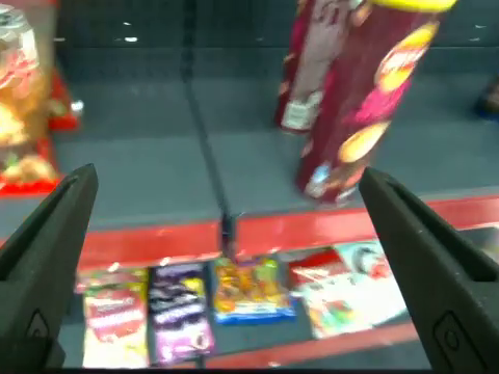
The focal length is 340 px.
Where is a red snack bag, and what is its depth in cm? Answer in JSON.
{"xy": [394, 25], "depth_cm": 24.7}
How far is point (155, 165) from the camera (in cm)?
39.4
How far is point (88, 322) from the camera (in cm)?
63.7
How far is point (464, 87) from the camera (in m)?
0.580
